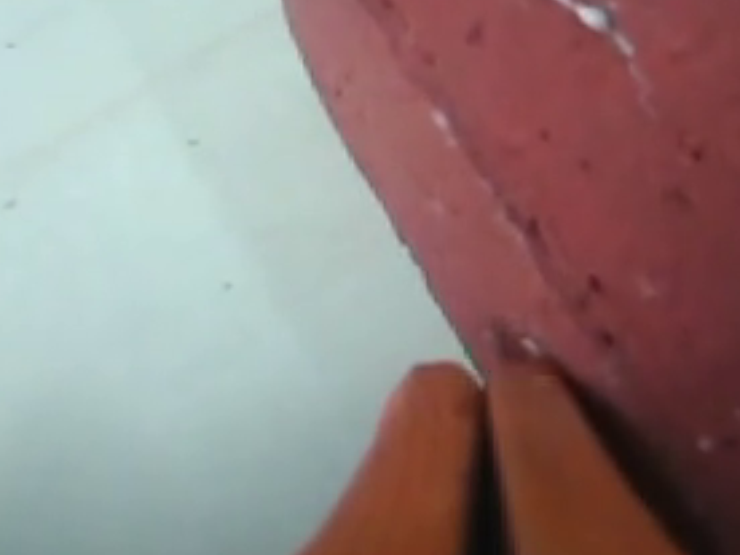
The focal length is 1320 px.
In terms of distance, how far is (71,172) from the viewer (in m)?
0.162

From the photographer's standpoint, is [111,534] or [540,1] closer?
[540,1]

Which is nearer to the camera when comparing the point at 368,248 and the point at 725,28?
the point at 725,28

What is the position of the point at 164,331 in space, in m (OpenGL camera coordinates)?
(-0.024, -0.006, -0.157)

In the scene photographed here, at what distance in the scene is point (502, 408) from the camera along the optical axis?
10.6cm

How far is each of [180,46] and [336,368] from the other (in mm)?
45

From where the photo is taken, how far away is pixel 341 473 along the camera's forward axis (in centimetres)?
15.3

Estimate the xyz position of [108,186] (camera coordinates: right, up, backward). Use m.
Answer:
(-0.031, 0.011, -0.161)

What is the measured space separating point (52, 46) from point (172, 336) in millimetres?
40

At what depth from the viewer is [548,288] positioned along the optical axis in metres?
0.104

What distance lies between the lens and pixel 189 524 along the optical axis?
6.01 inches

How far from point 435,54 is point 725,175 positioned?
26 millimetres

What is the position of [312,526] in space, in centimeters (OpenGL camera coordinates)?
(-0.6, -2.7, -15.1)

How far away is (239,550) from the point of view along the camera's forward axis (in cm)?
15.2

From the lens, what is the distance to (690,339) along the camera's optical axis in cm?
10.0

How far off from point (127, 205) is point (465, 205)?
0.059m

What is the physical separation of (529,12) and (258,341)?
6.2 centimetres

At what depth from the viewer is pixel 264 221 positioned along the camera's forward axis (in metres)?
0.159

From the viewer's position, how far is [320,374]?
15.5 cm

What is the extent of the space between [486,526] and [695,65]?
0.131 feet

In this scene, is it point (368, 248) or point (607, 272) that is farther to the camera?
point (368, 248)
